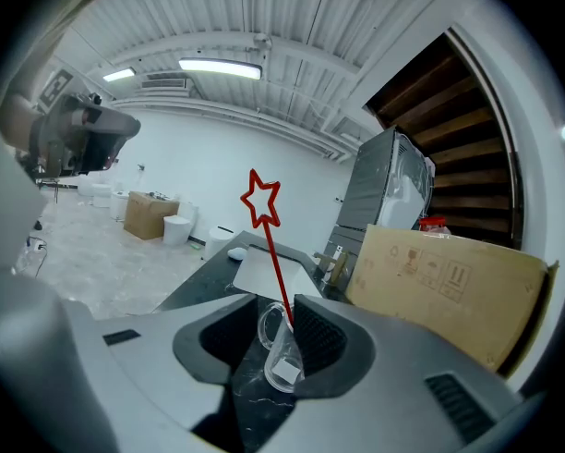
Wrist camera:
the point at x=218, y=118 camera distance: 2.19m
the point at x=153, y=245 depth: 1.66m
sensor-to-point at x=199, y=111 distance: 2.13m
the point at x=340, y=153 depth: 2.41m
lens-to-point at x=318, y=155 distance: 2.68m
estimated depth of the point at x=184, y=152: 2.26m
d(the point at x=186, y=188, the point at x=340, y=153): 3.11m
